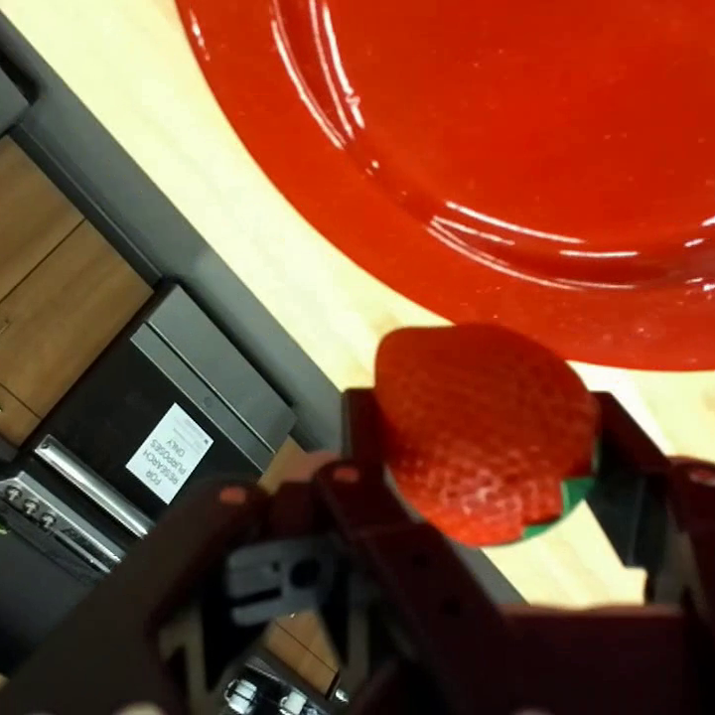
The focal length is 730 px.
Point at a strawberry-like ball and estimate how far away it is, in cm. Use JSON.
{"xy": [482, 423], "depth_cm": 14.1}
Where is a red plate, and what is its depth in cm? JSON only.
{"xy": [607, 148], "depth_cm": 24.2}
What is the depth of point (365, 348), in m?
0.43
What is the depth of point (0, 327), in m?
2.32
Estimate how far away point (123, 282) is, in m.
2.62
